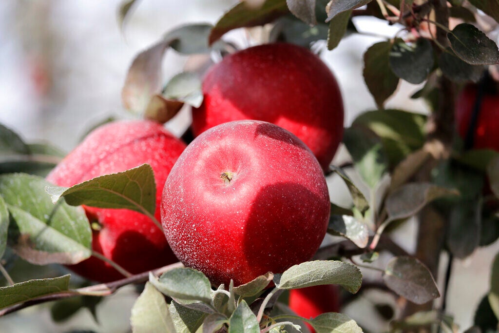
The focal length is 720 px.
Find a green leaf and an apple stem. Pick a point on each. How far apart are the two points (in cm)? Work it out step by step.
Green leaf: at (113, 191), depth ≈ 34.9 cm
Apple stem: at (112, 264), depth ≈ 37.8 cm
Offset across the image ≈ 4.0 cm
Depth offset = 37.8 − 34.9 = 2.9 cm
Total distance = √(offset across the image² + depth offset²) = √(4.0² + 2.9²) = 4.9 cm
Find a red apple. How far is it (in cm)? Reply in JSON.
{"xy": [245, 203], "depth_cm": 30.4}
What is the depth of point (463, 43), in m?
0.33
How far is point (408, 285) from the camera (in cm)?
35.6
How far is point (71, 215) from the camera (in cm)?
38.2
